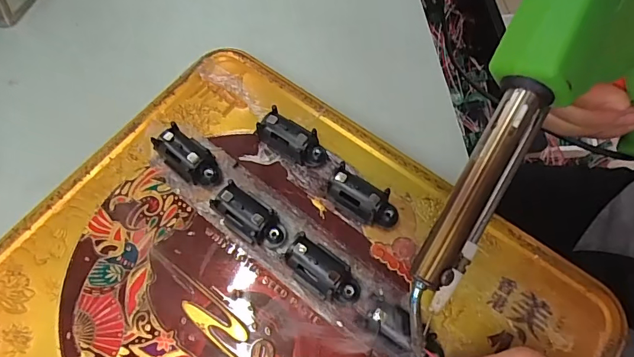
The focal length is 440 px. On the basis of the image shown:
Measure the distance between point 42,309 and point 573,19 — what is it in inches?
9.20

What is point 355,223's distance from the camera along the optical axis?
0.20 meters

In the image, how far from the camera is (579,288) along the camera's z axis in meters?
0.19

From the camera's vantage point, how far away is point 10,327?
7.31 inches

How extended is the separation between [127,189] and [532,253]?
18.7 centimetres

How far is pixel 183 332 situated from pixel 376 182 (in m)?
0.11

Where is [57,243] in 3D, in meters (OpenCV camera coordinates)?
(-0.118, 0.030, 0.200)

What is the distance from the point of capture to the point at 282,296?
0.613 feet

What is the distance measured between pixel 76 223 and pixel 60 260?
0.02 metres

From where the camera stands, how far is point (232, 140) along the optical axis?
0.22 metres

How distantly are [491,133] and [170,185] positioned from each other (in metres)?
0.14

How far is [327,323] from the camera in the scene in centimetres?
18.2

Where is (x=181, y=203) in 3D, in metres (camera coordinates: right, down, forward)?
(-0.063, 0.012, 0.205)

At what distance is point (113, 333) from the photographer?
7.17 inches

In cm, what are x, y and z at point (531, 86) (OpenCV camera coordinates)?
(7.6, -3.3, 15.6)

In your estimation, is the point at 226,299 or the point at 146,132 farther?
the point at 146,132

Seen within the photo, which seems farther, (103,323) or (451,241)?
(103,323)

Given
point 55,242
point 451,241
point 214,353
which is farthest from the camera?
point 55,242

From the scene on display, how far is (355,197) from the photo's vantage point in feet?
0.64

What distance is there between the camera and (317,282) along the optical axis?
0.617 ft

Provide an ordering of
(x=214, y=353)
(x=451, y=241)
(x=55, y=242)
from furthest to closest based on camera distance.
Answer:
(x=55, y=242) > (x=214, y=353) > (x=451, y=241)

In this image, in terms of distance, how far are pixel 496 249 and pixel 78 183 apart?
7.73 inches

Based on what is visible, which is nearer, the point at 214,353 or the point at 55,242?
the point at 214,353
